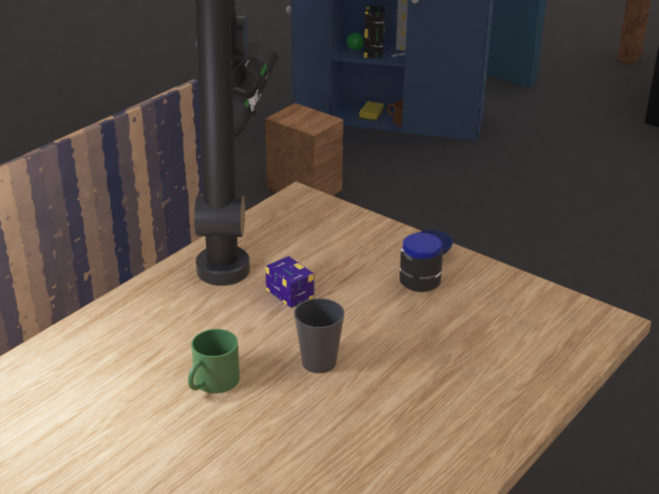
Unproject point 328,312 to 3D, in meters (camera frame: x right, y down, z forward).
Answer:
(-0.002, 0.118, 1.907)

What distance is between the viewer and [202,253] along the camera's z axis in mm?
2167

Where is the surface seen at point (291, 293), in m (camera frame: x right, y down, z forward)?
(-0.074, 0.090, 2.046)

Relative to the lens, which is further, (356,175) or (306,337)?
(356,175)

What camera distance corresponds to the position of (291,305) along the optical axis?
2062mm

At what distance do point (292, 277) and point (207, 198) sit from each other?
0.23 m

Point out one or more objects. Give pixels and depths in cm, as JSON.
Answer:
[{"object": "box", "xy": [290, 281], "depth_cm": 203.8}, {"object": "mug", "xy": [217, 367], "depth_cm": 181.9}]

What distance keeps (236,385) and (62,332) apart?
37.4 cm

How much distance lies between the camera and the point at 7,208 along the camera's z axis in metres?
2.24

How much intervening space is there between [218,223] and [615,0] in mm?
3981

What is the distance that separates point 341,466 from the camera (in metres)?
1.70

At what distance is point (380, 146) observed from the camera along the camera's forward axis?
4034 mm

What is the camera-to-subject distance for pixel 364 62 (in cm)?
402.3

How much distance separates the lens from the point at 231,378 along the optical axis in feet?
6.05

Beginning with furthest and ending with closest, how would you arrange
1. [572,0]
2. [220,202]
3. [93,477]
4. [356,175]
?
[572,0], [356,175], [220,202], [93,477]

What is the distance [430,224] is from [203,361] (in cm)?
184.6

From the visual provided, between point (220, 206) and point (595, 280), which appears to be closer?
point (220, 206)

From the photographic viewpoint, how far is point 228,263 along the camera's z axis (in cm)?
212.7
